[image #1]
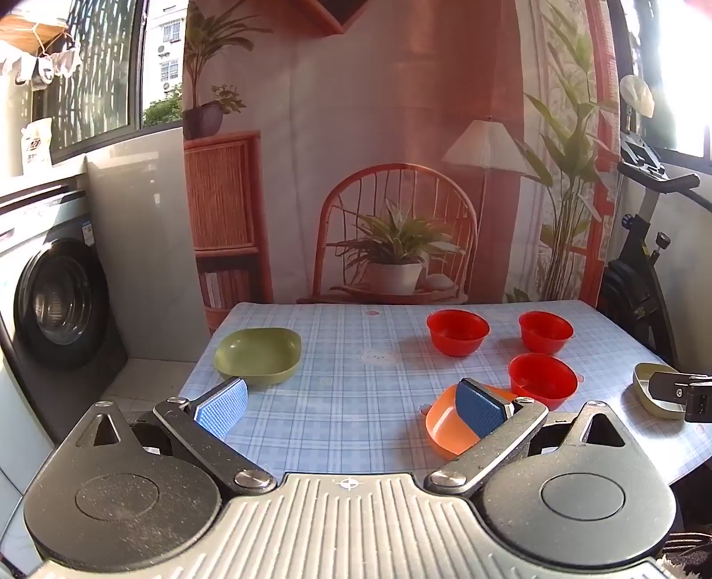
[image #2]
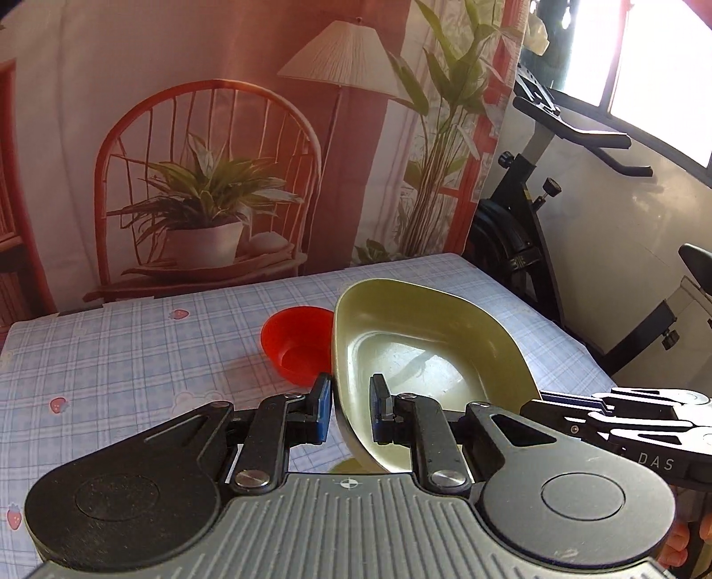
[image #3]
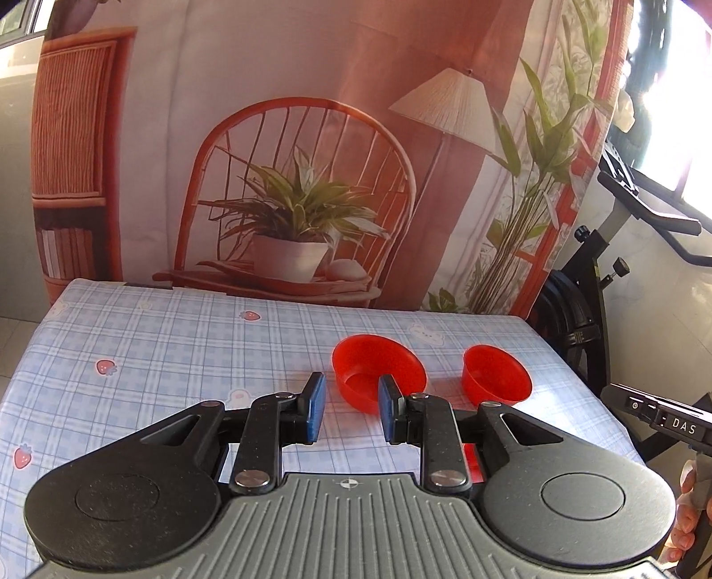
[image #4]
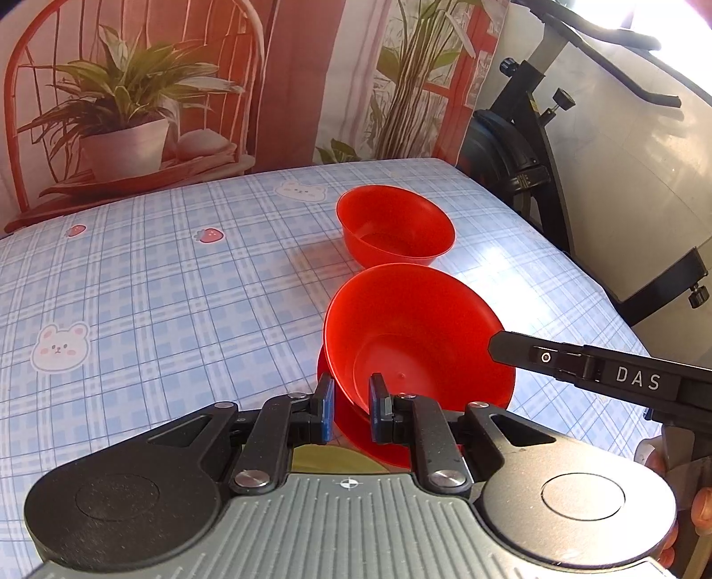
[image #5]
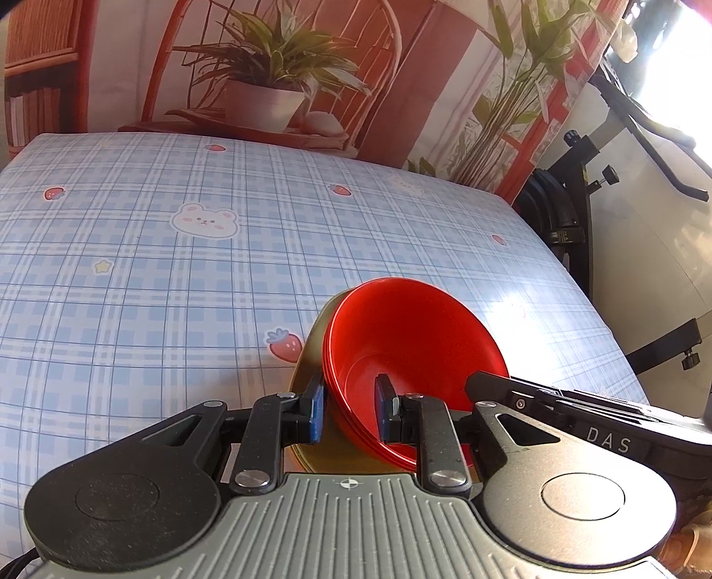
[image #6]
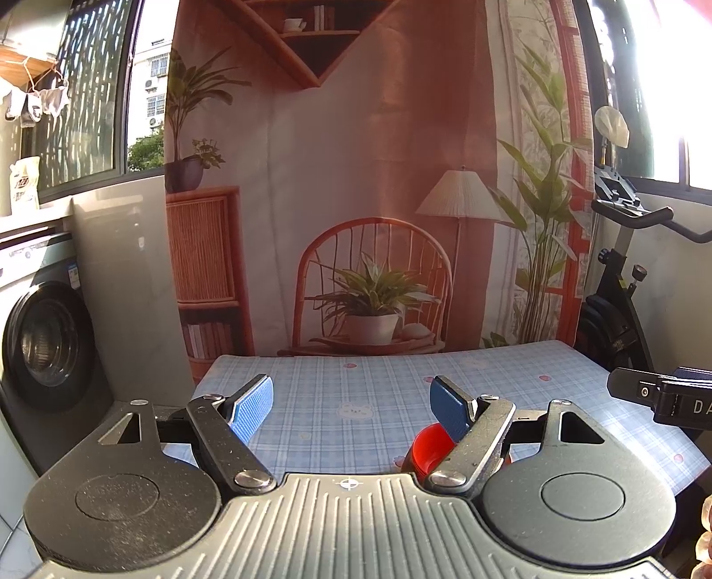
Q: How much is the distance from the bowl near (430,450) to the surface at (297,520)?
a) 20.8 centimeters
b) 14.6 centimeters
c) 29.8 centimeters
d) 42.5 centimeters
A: d)
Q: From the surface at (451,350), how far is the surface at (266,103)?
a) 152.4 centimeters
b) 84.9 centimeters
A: b)
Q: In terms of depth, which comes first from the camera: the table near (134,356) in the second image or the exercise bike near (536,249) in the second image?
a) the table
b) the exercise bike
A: a)
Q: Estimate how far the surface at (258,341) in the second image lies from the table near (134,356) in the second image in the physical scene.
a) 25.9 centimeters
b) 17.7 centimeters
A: b)
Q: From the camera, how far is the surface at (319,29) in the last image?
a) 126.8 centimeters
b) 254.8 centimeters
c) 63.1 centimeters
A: c)
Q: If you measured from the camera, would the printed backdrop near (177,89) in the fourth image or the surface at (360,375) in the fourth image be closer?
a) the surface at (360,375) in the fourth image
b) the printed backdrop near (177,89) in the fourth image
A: a)
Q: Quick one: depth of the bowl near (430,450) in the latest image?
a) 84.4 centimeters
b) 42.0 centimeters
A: b)
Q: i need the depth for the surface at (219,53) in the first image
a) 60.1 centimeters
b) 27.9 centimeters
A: a)
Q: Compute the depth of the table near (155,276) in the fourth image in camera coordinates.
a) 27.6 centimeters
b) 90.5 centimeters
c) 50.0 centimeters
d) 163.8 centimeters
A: a)
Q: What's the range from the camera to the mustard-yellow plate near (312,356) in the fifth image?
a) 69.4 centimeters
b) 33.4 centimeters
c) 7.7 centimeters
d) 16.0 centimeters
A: d)
